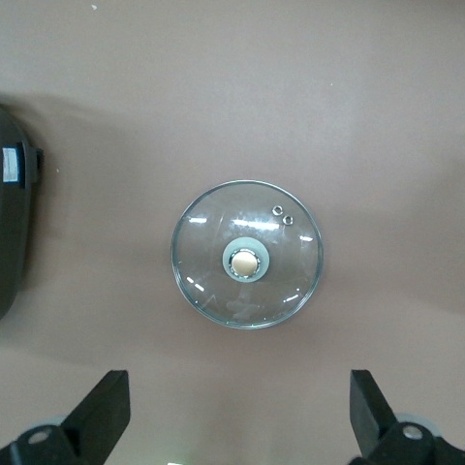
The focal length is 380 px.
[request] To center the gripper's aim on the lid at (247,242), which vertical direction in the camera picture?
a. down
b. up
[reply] b.
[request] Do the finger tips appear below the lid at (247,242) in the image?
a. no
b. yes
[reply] b.
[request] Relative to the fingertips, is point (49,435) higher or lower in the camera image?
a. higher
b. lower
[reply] b.
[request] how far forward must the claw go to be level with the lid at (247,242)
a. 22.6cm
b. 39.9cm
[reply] b.
